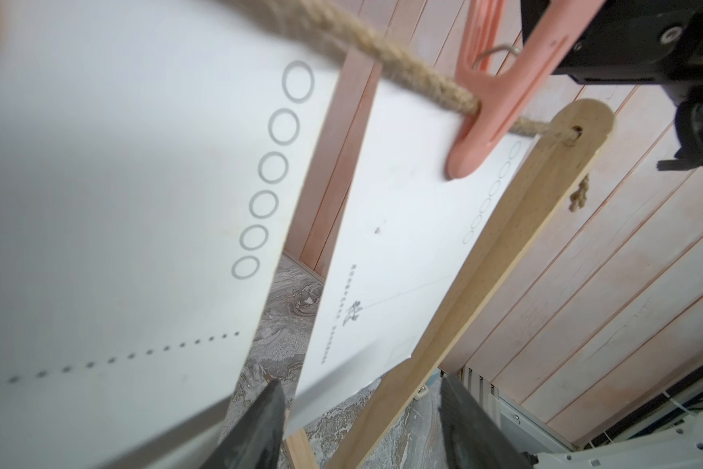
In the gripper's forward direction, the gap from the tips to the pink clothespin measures 1.9 centimetres.
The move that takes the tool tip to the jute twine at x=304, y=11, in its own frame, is 0.9 centimetres left, 9.9 centimetres up and 1.0 centimetres back.
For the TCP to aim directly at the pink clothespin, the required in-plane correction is 3.9 centimetres right and 8.8 centimetres up.
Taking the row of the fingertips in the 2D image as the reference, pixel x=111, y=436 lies below it.
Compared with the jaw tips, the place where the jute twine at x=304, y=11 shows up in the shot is higher.
